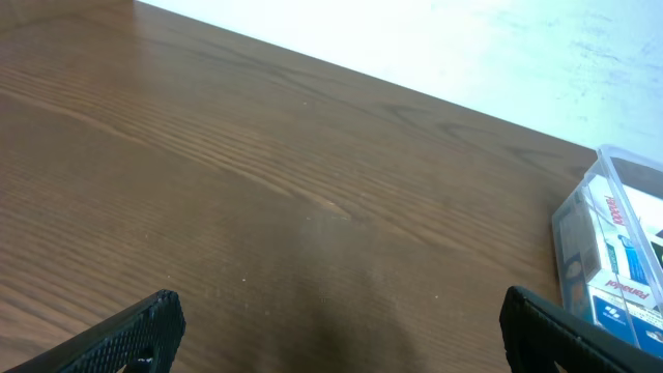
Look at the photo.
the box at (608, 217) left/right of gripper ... Right
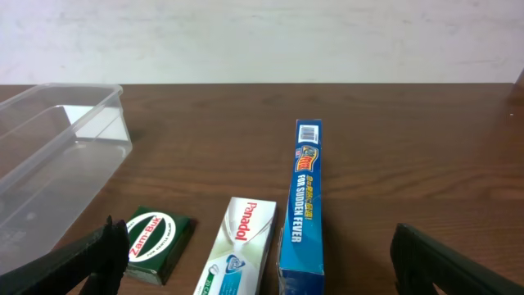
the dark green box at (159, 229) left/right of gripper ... Left
